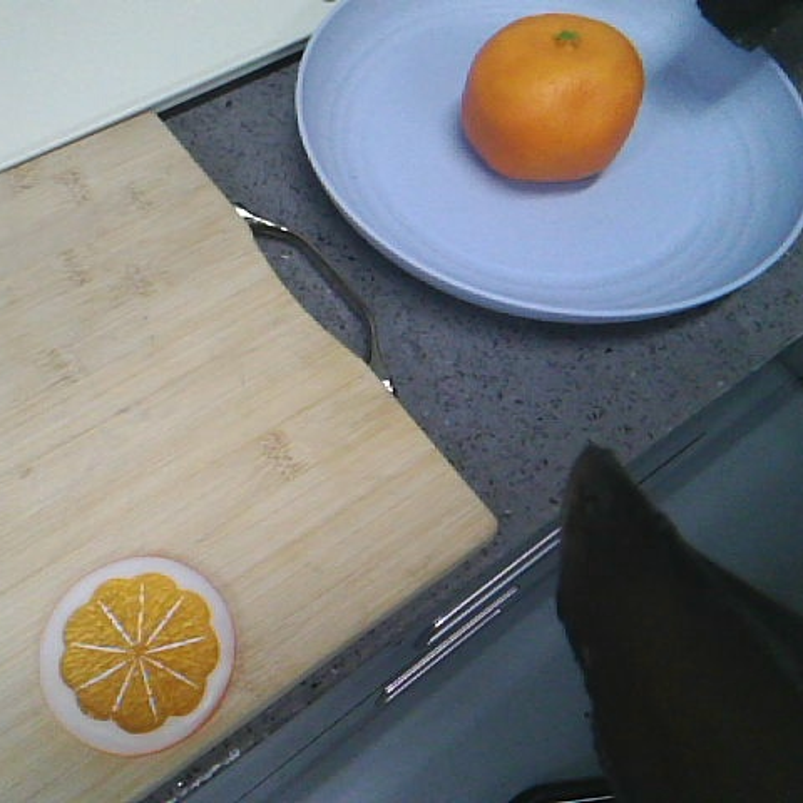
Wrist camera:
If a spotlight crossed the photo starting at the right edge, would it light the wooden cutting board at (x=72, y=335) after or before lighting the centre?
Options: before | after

after

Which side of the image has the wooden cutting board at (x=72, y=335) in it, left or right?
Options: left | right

left

